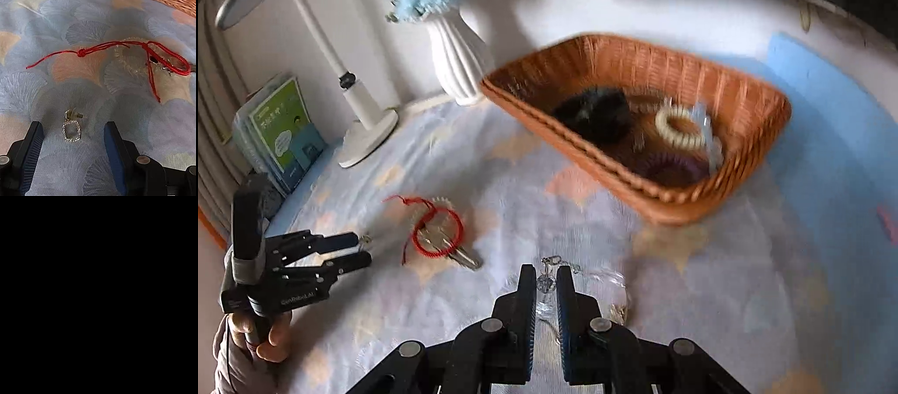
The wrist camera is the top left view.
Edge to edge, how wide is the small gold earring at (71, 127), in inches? Something like 0.5 inches.
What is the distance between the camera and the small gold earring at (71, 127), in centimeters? Somewhere near 13.0 centimeters.
